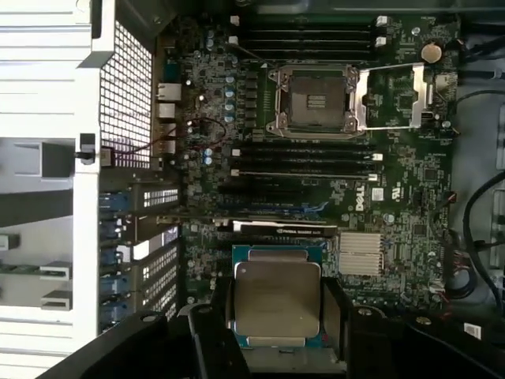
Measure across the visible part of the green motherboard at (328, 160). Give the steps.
True span ≈ 29.9 cm
Opposite edges: (167, 159), (450, 162)
Apparent span = sqrt((450 - 167)^2 + (162 - 159)^2) = 283 px
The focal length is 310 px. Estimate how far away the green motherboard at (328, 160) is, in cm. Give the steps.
Depth = focal length * true span / apparent span = 310 * 29.9 / 283 = 32.8 cm
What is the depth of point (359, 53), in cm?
32.2
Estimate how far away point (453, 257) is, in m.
0.324
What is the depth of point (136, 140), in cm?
27.4
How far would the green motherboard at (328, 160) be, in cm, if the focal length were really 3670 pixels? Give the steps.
Depth = focal length * true span / apparent span = 3670 * 29.9 / 283 = 387.7 cm
